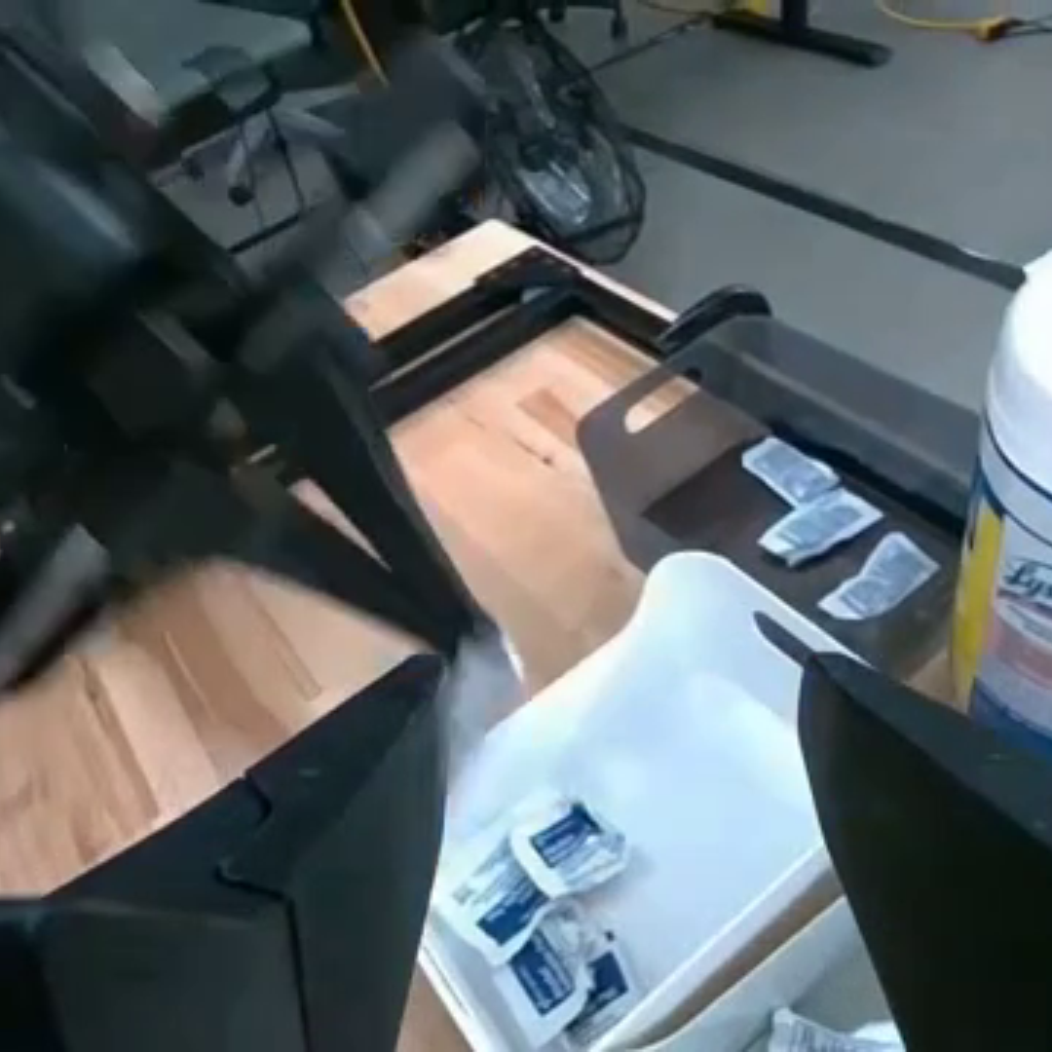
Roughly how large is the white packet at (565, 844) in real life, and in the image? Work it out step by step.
Real span ≈ 3.9 cm
Edges: (531, 879), (595, 815)
Span in the image = √((595 - 531)² + (879 - 815)²) = 91 px
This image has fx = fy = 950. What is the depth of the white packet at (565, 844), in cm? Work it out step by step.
Depth = focal length · real span / span in the image = 950 · 3.9 / 91 = 40.7 cm
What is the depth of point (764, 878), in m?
0.389
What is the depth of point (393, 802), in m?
0.080
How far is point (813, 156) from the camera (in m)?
2.522
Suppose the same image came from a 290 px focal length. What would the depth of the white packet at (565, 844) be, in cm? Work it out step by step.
Depth = focal length · real span / span in the image = 290 · 3.9 / 91 = 12.4 cm
